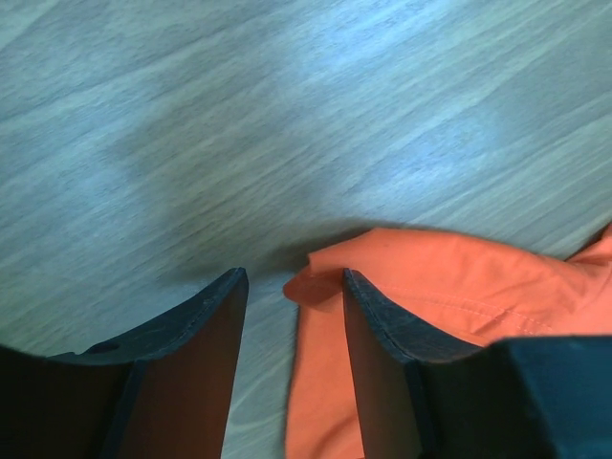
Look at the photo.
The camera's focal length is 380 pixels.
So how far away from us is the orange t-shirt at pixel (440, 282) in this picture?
Around 7.3 inches
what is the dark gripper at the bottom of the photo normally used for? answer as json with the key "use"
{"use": "grasping and holding objects"}
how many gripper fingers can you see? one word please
two
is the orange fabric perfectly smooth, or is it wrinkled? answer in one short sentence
the orange fabric is wrinkled.
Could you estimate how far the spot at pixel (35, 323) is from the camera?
Around 5.8 inches
